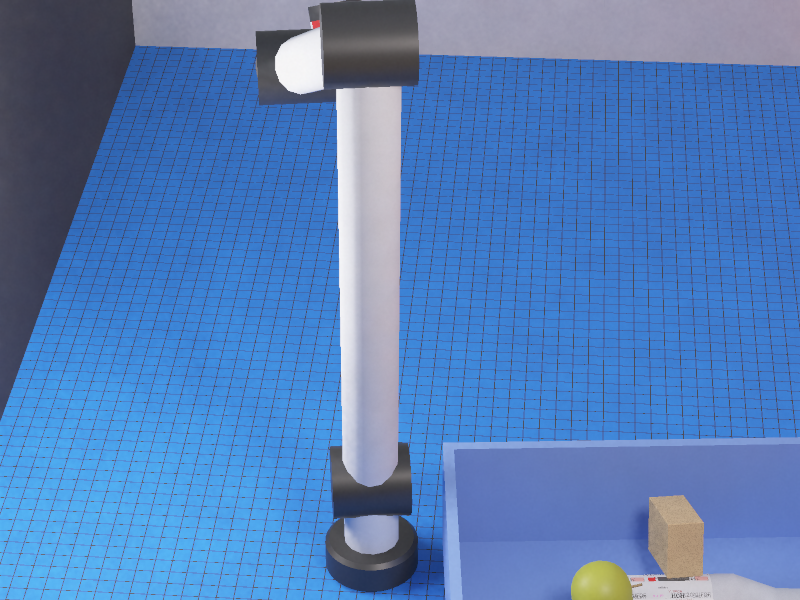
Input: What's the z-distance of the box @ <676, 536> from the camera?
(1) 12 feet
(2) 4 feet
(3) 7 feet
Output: 3
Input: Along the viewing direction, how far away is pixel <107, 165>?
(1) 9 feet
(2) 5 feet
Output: 1
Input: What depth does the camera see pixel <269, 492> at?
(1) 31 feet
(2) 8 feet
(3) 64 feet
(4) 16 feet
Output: 2
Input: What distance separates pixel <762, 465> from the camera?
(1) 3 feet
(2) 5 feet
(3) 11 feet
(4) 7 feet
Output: 4
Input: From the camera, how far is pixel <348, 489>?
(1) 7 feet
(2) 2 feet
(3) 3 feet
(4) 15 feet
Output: 1
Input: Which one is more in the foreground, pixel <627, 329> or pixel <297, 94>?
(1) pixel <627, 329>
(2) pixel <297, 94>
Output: 2
